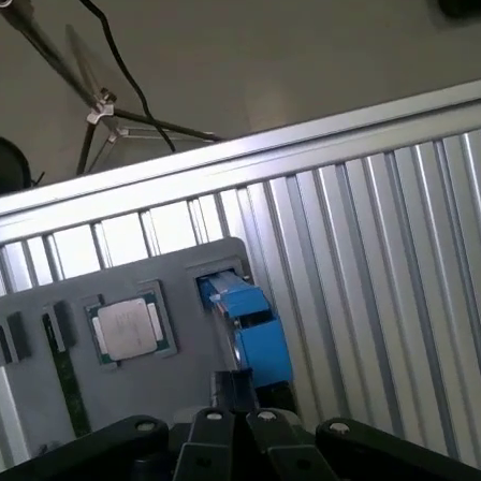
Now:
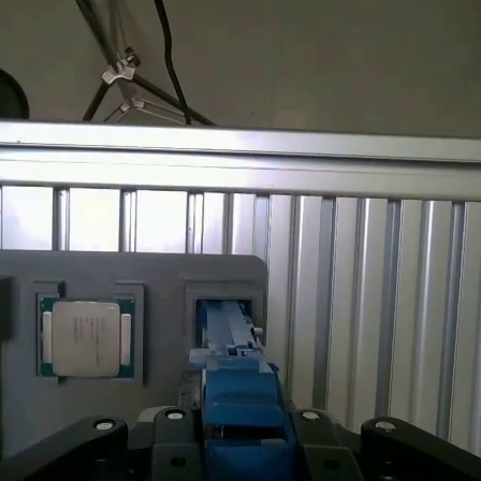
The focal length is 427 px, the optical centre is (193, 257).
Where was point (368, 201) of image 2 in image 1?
[321, 170]
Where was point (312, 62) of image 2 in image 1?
[269, 50]
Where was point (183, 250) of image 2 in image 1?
[193, 244]
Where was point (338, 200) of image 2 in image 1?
[298, 175]
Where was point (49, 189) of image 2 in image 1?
[87, 226]
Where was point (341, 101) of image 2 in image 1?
[305, 77]
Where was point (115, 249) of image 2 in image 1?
[144, 257]
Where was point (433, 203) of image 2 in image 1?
[369, 158]
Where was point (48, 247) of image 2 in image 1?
[97, 267]
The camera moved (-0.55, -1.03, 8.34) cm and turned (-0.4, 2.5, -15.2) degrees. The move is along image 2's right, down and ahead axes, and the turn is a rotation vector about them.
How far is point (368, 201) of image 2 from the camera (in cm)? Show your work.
Match in image 1: (321, 170)
Lens distortion: small
With the camera's turn undone = (321, 170) rotated by (0.4, -2.5, 15.2) degrees = (320, 202)
Parallax in x = 320 − 368 = -48 px
Pixels from centre = 320 − 193 = 127 px
Depth = (focal length × move right − pixels from centre × move ahead) ÷ parallax = (427 × (-0.55) − 127 × 8.34) ÷ (-48) = (-234.85 − 1059.18) ÷ (-48) = -1294.03 ÷ (-48) = 27.0 cm
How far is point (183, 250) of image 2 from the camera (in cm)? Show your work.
Match in image 1: (193, 244)
Lens distortion: small
With the camera's turn undone = (193, 244) rotated by (0.4, -2.5, 15.2) degrees = (178, 239)
Parallax in y = 239 − 250 = -11 px
Pixels from centre = 239 − 257 = -18 px
Depth = (focal length × move down − pixels from centre × move ahead) ÷ parallax = (427 × (-1.03) − (-18) × 8.34) ÷ (-11) = (-439.81 − (-150.12)) ÷ (-11) = -289.69 ÷ (-11) = 26.3 cm
